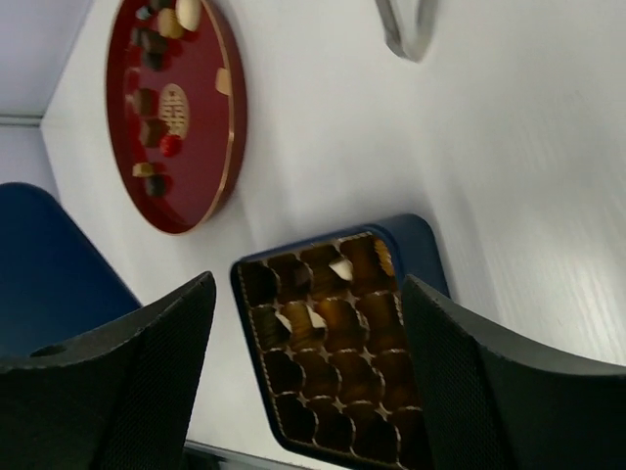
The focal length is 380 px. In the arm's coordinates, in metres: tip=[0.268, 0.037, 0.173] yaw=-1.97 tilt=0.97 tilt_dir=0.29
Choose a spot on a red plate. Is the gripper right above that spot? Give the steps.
Red plate: pixel (201, 87)
Where the gripper would land: (465, 230)
Offset right in the picture ≈ -0.302 m
Offset up in the picture ≈ 0.128 m
Picture right, in the arm's axes = (cos(yaw), sin(yaw)) = (cos(-1.97), sin(-1.97)) = (-0.389, -0.921)
Picture up, in the arm's axes = (-sin(yaw), cos(yaw)) = (0.921, -0.389)
Move = offset right × picture right + offset up × picture up = -0.302 × (-0.389, -0.921) + 0.128 × (0.921, -0.389) = (0.235, 0.228) m
Target = tip + move = (0.268, 0.037) + (0.235, 0.228) = (0.503, 0.265) m
Length of the move = √(0.235² + 0.228²) = 0.327 m
Lined up (within 0.02 m)? 0.327 ≥ 0.02, so no
